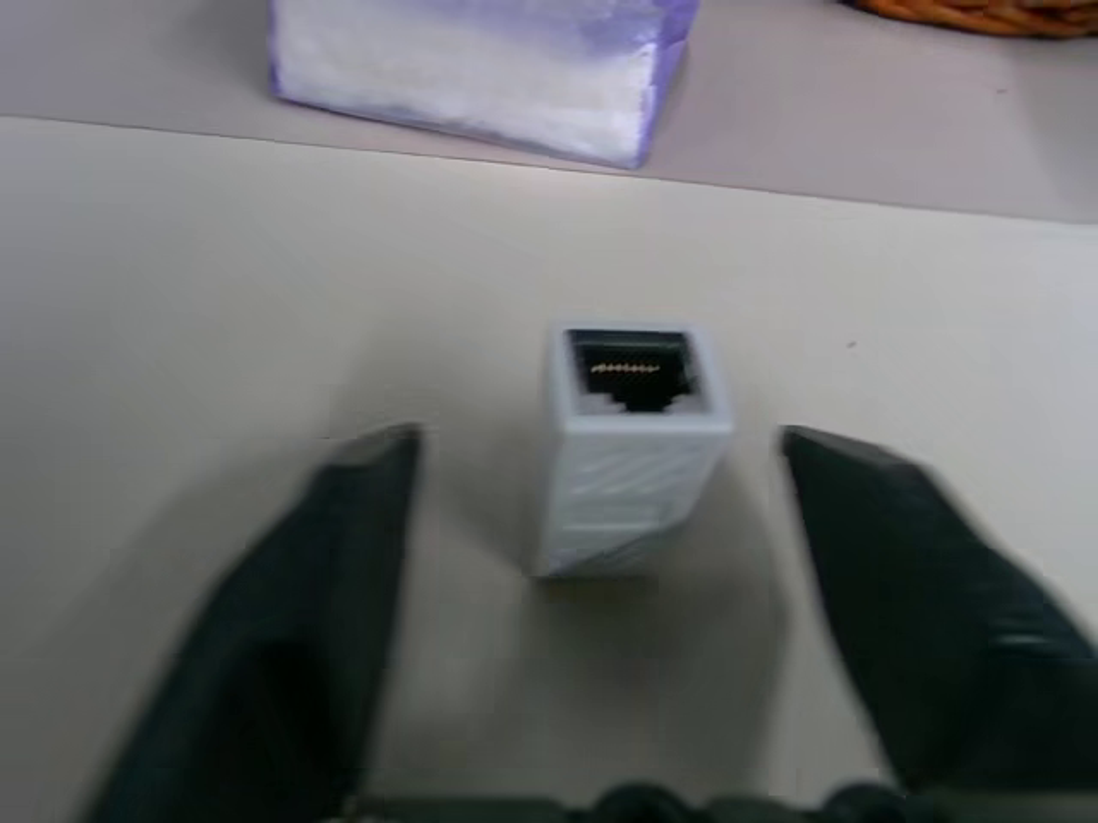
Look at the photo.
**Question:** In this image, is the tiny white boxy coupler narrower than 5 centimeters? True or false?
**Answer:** true

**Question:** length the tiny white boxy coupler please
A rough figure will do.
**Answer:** 4 centimeters

